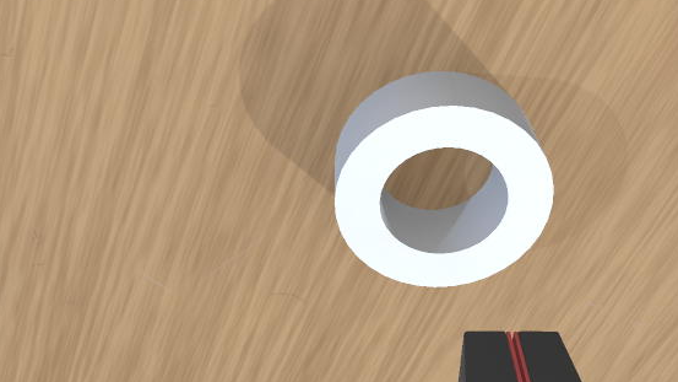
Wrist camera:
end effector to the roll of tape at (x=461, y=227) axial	52 millimeters.
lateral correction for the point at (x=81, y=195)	106 millimeters left.
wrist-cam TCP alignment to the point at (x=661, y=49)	47 millimeters right, 40 millimeters up.
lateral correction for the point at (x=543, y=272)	Right.
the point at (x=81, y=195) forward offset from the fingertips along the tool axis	61 millimeters.
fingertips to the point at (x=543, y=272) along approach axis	61 millimeters.
